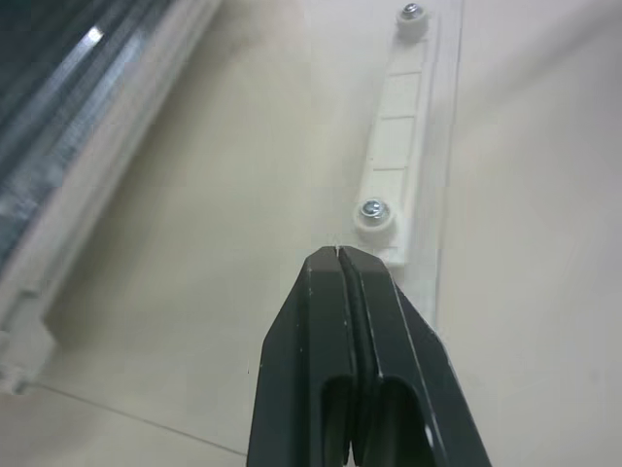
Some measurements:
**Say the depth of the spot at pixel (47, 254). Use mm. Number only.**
138

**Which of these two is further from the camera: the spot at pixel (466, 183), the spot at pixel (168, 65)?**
spot at pixel (168, 65)

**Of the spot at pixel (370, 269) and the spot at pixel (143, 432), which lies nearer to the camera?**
spot at pixel (370, 269)

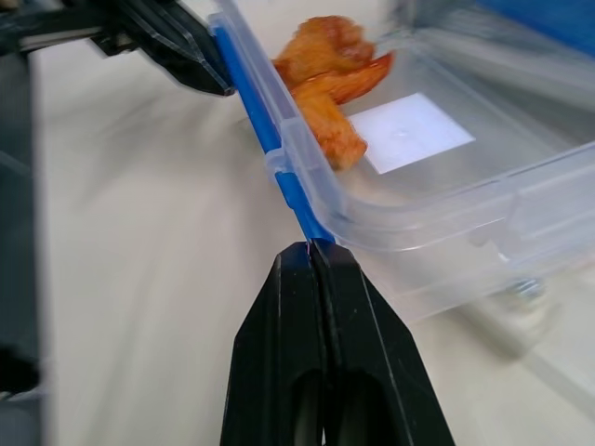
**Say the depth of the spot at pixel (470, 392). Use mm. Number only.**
130

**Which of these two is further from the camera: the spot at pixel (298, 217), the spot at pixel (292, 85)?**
spot at pixel (292, 85)

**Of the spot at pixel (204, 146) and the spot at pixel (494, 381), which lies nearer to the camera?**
spot at pixel (494, 381)

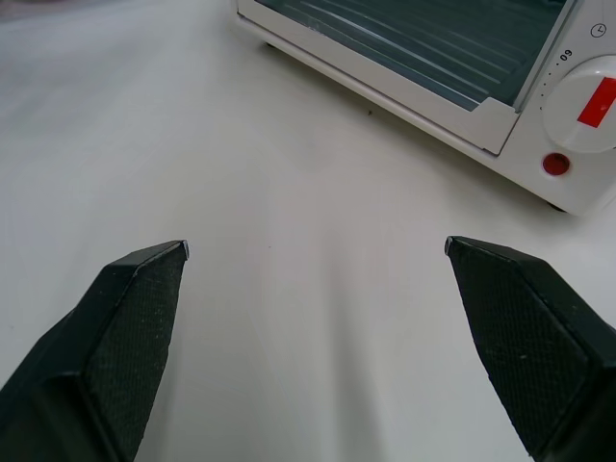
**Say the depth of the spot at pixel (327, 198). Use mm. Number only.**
238

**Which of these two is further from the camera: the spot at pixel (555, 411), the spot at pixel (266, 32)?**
spot at pixel (266, 32)

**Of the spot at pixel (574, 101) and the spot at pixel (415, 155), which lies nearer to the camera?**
spot at pixel (574, 101)

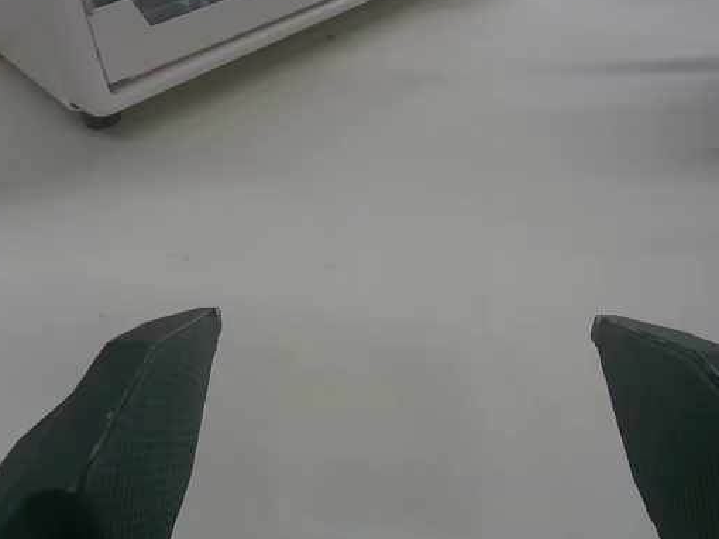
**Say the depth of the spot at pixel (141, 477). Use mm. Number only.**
67

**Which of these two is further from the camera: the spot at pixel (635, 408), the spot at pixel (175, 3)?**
spot at pixel (175, 3)

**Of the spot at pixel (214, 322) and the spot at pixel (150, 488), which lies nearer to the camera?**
spot at pixel (150, 488)

